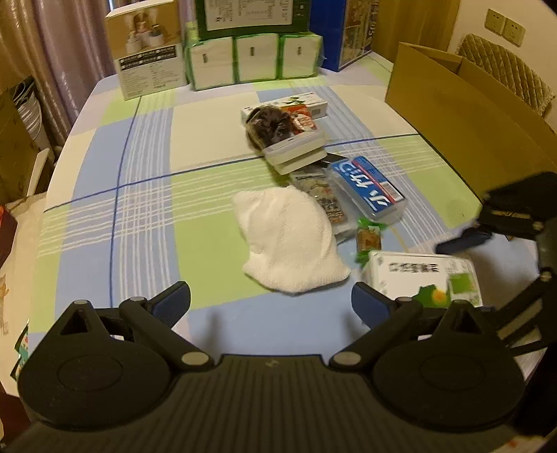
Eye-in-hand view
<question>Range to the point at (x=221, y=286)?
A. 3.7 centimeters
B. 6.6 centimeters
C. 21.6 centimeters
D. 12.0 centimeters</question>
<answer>C.</answer>
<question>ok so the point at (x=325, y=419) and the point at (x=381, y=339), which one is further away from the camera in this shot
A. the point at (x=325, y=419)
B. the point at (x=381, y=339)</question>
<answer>B.</answer>
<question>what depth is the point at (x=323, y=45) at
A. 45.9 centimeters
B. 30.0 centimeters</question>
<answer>A.</answer>
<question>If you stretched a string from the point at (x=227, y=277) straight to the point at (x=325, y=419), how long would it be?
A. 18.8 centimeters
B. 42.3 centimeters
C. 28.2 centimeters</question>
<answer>A.</answer>
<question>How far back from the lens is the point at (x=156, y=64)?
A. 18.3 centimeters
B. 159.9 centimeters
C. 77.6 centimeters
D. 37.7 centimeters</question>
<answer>D.</answer>
